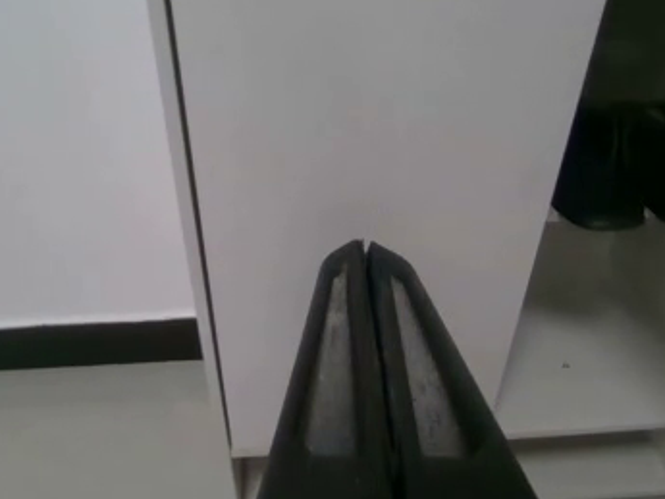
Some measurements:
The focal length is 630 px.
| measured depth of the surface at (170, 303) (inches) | 27.2 |
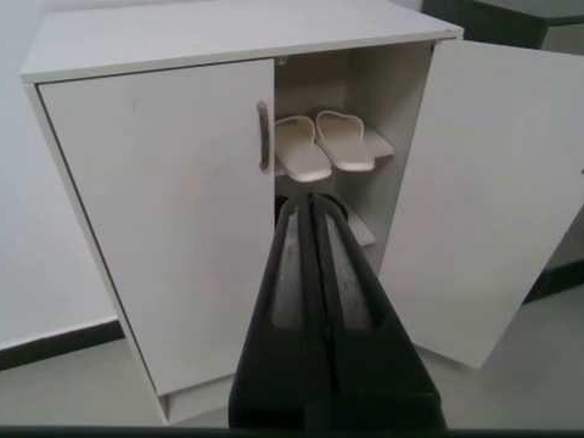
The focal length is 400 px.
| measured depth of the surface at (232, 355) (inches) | 25.9 |
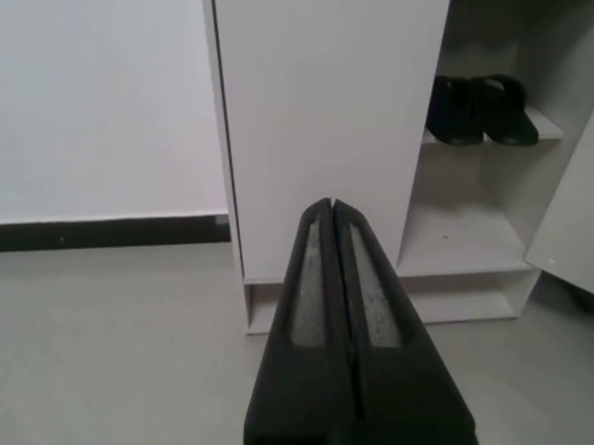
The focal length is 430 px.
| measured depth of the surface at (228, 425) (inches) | 22.6 |
